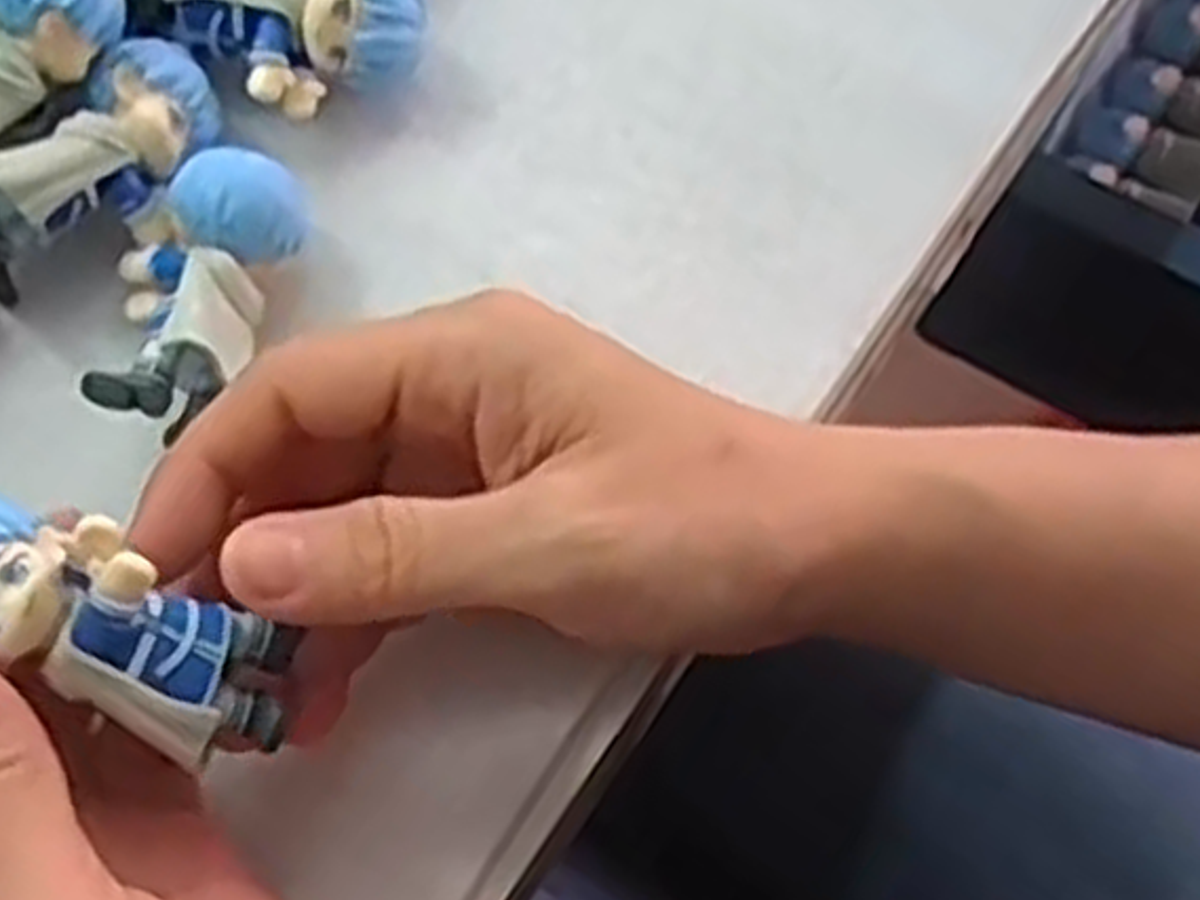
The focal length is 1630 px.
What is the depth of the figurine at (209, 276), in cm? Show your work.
Edges: (253, 149), (132, 414)
Actual span ≈ 5.9 cm
Span in pixels = sqrt((253 - 132)^2 + (414 - 149)^2) = 291 px
Distance from the camera = focal length * actual span / span in pixels = 1630 * 5.9 / 291 = 33.0 cm
